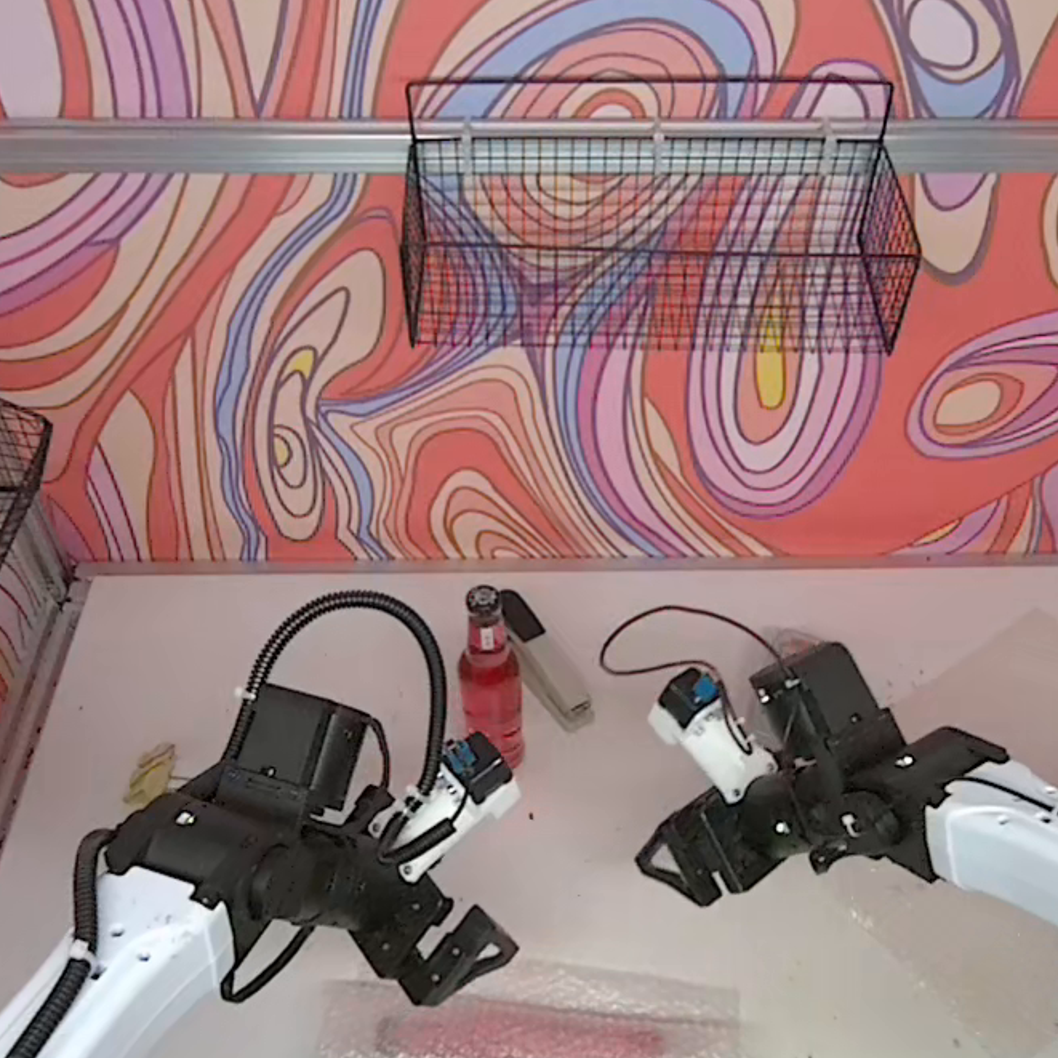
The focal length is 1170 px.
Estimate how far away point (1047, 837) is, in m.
0.58
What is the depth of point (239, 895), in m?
0.55
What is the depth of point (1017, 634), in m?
1.17
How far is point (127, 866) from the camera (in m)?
0.55
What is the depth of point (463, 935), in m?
0.70
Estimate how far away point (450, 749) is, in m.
0.69
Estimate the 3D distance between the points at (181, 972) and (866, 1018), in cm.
58.6
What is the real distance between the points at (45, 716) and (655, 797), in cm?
58.7
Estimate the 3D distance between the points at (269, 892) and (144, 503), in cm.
74.1
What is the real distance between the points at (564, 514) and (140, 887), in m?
0.76
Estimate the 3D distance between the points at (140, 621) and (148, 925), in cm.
79.7
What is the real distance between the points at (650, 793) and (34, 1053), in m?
0.66
